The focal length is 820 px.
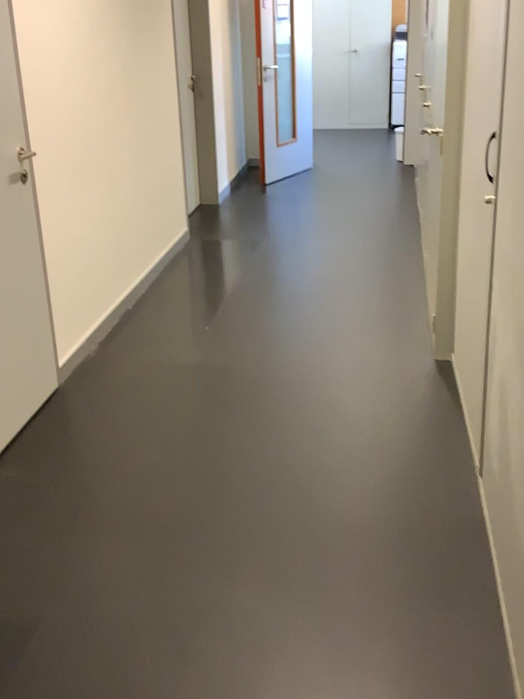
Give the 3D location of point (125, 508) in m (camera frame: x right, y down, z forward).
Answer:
(-0.44, 0.51, 2.68)

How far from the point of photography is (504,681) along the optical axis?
1.98 metres

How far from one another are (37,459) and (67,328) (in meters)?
0.89

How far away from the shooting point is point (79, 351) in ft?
12.6

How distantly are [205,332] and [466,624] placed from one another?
2.19m

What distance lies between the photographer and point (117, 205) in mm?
4300

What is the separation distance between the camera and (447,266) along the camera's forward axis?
3.66m

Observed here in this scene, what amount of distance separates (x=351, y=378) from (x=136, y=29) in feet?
7.72

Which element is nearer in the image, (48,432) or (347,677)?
(347,677)

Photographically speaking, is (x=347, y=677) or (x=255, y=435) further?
(x=255, y=435)

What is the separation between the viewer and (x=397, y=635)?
213 centimetres

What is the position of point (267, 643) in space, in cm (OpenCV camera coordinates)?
(1, 74, 212)

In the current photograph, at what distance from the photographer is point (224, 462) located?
2923mm

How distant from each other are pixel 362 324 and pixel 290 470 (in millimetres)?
1372

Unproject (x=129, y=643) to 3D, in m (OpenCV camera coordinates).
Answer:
(-0.34, 0.74, 2.14)

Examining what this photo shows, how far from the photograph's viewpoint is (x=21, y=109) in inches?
120

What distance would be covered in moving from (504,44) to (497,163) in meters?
0.32

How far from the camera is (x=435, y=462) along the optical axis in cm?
286

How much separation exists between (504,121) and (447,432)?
5.32ft

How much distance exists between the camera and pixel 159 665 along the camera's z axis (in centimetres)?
206
